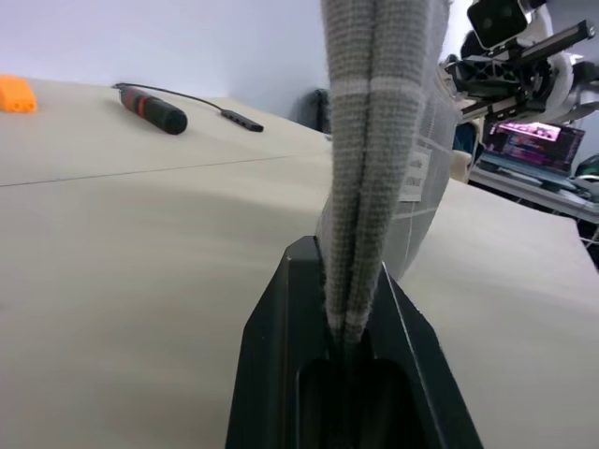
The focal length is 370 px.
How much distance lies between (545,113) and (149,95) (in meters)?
0.45

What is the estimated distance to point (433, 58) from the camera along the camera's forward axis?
6.4 cm

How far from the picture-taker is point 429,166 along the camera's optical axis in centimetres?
15.3

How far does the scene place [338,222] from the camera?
0.191 feet

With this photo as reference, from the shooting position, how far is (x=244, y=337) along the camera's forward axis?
61 mm

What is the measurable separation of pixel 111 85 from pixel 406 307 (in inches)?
28.02

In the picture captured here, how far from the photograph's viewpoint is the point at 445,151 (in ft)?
0.54

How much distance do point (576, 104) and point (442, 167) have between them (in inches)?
9.63

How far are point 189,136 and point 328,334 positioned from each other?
420 millimetres

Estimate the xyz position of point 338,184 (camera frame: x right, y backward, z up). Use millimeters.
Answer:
(6, -59, 7)

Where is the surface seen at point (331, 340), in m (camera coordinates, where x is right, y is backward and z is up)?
(0.006, -0.061, -0.019)

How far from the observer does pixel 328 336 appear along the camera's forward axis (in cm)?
6.1

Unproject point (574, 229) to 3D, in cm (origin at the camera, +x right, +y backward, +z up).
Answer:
(34.1, -44.7, -0.5)

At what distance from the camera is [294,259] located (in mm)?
74

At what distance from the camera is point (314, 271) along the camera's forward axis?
0.235ft

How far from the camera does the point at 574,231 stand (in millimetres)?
439
